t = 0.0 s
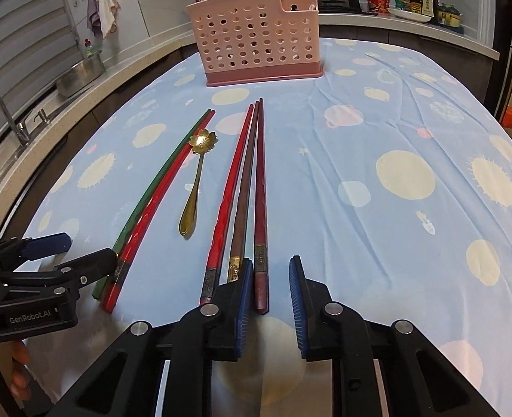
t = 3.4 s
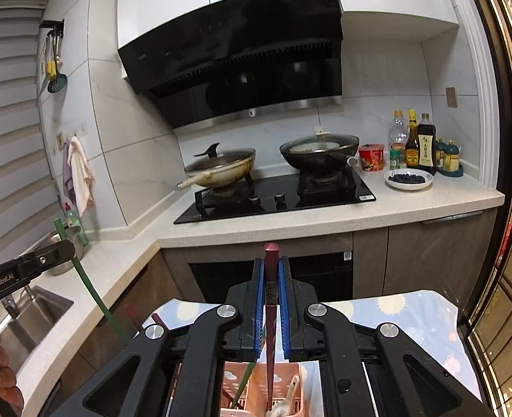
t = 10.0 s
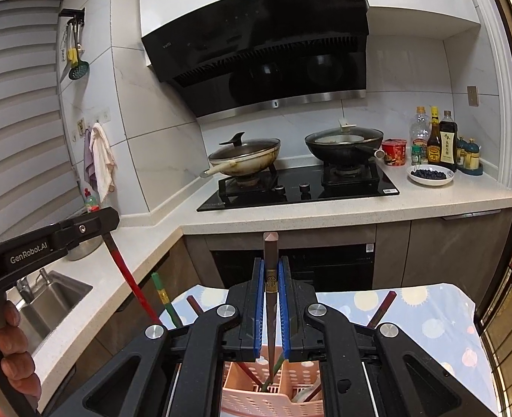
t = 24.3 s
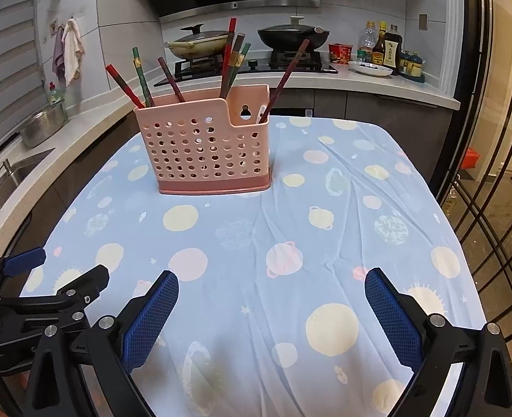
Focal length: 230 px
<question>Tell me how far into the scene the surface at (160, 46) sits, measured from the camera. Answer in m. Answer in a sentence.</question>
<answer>The estimated depth of the surface at (160, 46) from the camera is 1.040 metres.</answer>
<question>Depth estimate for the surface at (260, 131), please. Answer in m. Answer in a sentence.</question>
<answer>Measured from the camera, the surface at (260, 131) is 0.287 metres away.</answer>
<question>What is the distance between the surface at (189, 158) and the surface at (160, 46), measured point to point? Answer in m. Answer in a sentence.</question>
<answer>The actual distance between the surface at (189, 158) and the surface at (160, 46) is close to 1.238 metres.</answer>
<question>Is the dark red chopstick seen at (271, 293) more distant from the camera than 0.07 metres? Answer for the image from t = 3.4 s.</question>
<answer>yes</answer>
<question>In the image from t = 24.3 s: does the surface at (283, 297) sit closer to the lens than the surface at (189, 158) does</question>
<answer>yes</answer>
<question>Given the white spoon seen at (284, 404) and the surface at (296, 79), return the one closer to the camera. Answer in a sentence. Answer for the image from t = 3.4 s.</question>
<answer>Comparing the white spoon seen at (284, 404) and the surface at (296, 79), the smaller distance from the camera belongs to the white spoon seen at (284, 404).</answer>
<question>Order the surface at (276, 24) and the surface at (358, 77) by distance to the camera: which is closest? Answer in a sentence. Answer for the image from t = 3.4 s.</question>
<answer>The surface at (276, 24) and the surface at (358, 77) differ in depth, and the closer of them is the surface at (276, 24).</answer>
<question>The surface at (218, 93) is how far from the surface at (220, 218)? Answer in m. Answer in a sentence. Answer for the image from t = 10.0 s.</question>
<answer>The vector from the surface at (220, 218) to the surface at (218, 93) has a length of 0.644 metres.</answer>
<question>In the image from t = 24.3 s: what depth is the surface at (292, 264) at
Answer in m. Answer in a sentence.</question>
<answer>The surface at (292, 264) appears at a camera distance of 0.248 metres.</answer>
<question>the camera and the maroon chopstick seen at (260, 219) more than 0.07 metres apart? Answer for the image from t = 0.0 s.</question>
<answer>yes</answer>
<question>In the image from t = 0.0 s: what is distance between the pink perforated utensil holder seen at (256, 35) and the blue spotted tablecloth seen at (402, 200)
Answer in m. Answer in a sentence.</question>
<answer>The segment joining the pink perforated utensil holder seen at (256, 35) and the blue spotted tablecloth seen at (402, 200) has a length of 0.281 metres.</answer>
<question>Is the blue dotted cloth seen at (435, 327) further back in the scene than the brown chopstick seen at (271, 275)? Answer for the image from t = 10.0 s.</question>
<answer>yes</answer>
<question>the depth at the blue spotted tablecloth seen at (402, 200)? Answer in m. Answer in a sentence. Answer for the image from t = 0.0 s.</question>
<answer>The blue spotted tablecloth seen at (402, 200) has a depth from the camera of 0.137 metres.</answer>
